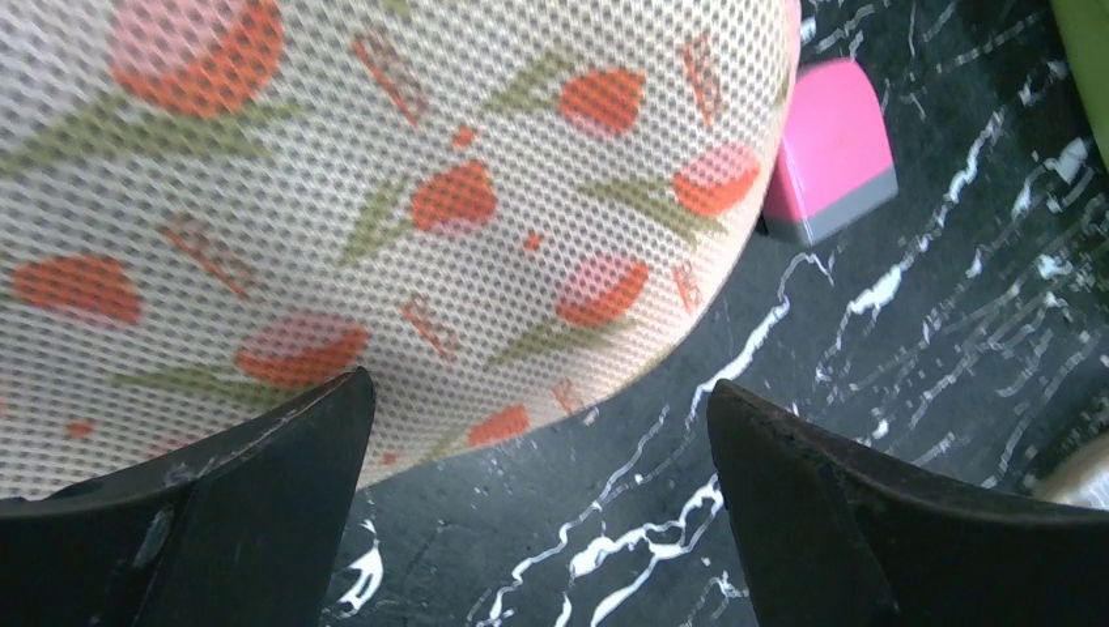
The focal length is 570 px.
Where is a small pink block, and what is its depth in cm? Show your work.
Pixel: (831, 150)
Endpoints: (818, 242), (863, 71)
Apparent size = sqrt((863 - 818)^2 + (242 - 71)^2) = 177 px
Physical size: about 5.6 cm
Distance from the camera = focal length * physical size / apparent size = 570 * 5.6 / 177 = 18.0 cm
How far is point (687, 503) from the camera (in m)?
0.24
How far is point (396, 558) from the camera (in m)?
0.20
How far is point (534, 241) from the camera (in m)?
0.15
